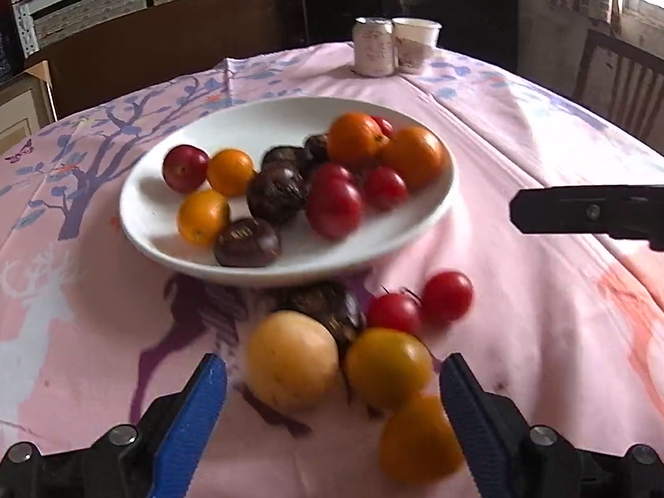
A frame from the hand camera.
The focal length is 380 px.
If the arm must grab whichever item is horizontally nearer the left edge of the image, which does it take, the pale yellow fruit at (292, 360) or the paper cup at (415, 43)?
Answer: the pale yellow fruit
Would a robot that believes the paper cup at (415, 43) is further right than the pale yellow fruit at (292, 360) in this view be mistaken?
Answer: no
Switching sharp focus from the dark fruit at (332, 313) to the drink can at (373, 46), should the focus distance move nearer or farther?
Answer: farther
